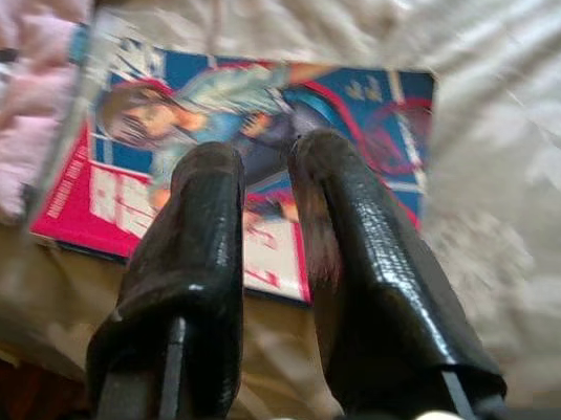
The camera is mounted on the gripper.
Operator: Can you tell how far the surface at [482, 4] is from the camera in m?
Robot: 0.310 m
Operator: Tell me the distance from the viewpoint to the surface at [531, 32]. Answer in m.
Robot: 0.295 m
Operator: What depth does the camera see the surface at [167, 210] at in m?
Robot: 0.074 m
Operator: Depth of the surface at [506, 375] from the viewer in m?
Robot: 0.208 m
Operator: Along the viewing direction, how far away is the surface at [405, 88] in m?
Robot: 0.248 m
